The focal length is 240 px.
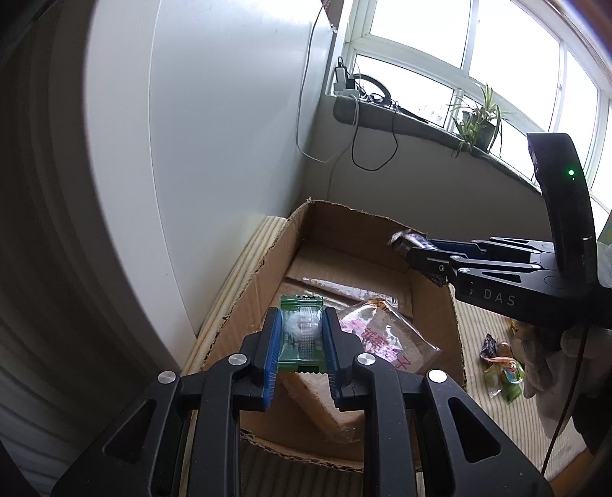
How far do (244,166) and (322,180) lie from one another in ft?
1.654

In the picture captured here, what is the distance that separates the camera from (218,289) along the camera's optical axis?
0.238 metres

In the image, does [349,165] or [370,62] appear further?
[370,62]

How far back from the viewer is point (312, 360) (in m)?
0.100

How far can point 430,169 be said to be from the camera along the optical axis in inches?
23.65

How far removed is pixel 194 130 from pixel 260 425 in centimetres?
20.6

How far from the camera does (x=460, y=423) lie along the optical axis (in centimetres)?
4.6

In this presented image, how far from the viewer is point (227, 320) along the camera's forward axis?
137 millimetres

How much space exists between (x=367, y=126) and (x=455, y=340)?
0.609 m

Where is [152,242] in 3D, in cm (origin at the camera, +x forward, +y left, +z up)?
(10.6, 7.8, 0.6)

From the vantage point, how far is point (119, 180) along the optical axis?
7.0 cm

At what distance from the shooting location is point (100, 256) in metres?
0.076

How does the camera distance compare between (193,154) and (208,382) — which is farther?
(193,154)

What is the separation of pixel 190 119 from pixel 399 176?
2.152 feet

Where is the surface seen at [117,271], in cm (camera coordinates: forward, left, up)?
(8.4, 8.5, -0.8)

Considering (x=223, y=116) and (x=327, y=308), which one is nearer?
(x=327, y=308)

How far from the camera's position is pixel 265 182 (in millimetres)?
320

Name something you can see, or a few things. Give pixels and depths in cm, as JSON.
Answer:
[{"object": "plant", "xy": [477, 126], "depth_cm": 47.0}, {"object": "small green-wrapped candy", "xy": [300, 332], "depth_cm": 11.3}, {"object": "open cardboard box", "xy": [249, 290], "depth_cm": 16.6}]
